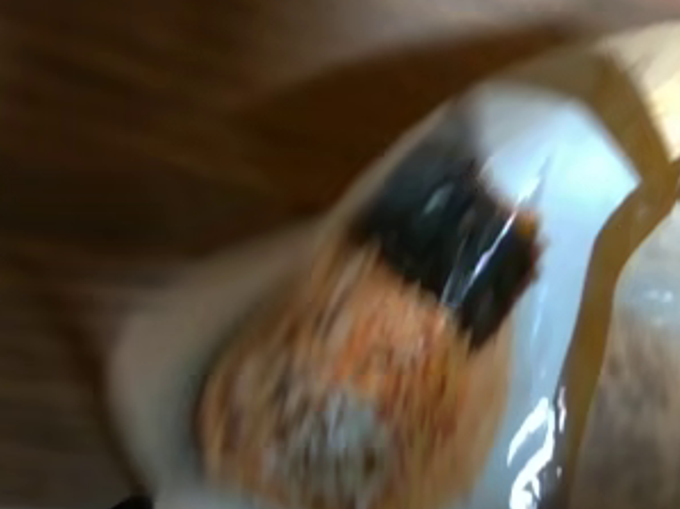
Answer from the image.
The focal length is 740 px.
Could you work out the distance between the spot at (x=203, y=310) and the spot at (x=403, y=196) in inches? A rough figure will do. Reply in plain English.

The direct distance between the spot at (x=203, y=310) and the spot at (x=403, y=196) works out to 1 inch.

I'd like the distance from the camera to the spot at (x=462, y=28). I need it in inches. A rough figure will do. Reply in plain English.

The spot at (x=462, y=28) sits 3 inches from the camera.

What's the camera depth reading for the spot at (x=524, y=194) in inches? A rough figure will do. Reply in plain English.

The camera sees the spot at (x=524, y=194) at a depth of 3 inches.

what is distance of the spot at (x=203, y=310) to the camera
I need it in inches. A rough figure will do. Reply in plain English.

The scene depth at the spot at (x=203, y=310) is 4 inches.

What's the depth to the spot at (x=403, y=196) in inches? A rough figure will do. Reply in plain English.

The range from the camera to the spot at (x=403, y=196) is 3 inches.

Can you measure the spot at (x=524, y=194) to the spot at (x=144, y=351) in inches? A rough figure will do. Reply in plain English.

The distance from the spot at (x=524, y=194) to the spot at (x=144, y=351) is 2 inches.

